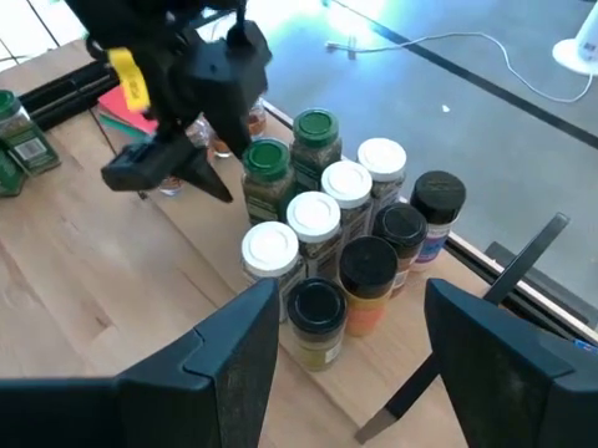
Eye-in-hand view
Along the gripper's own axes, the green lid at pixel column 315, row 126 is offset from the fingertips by 0 in to the left, 0 in up and 12 in forward.
